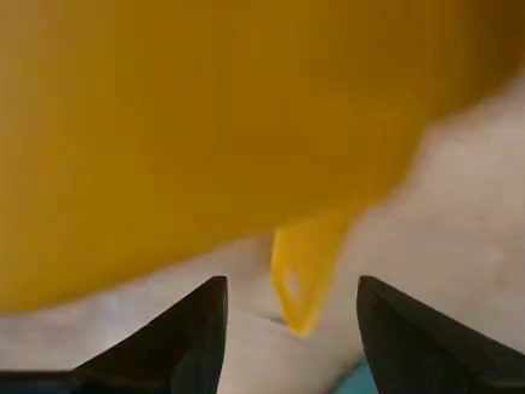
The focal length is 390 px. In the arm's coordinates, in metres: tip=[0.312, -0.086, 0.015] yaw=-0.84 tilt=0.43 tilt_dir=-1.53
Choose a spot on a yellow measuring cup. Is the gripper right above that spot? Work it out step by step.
Yellow measuring cup: pixel (101, 135)
Going straight down, the gripper lands at: (258, 236)
Offset right in the image ≈ -0.041 m
Offset up in the image ≈ 0.042 m
Image right, in the arm's axes = (cos(yaw), sin(yaw)) = (cos(-0.84), sin(-0.84)) = (0.667, -0.745)
Image up, in the arm's axes = (-sin(yaw), cos(yaw)) = (0.745, 0.667)
Move = offset right * image right + offset up * image up = -0.041 * (0.667, -0.745) + 0.042 * (0.745, 0.667) = (0.004, 0.059) m
Target = tip + move = (0.312, -0.086) + (0.004, 0.059) = (0.316, -0.027) m
Distance to move = sqrt(0.004^2 + 0.059^2) = 0.059 m
Lined up (within 0.02 m)? 0.059 >= 0.02, so no
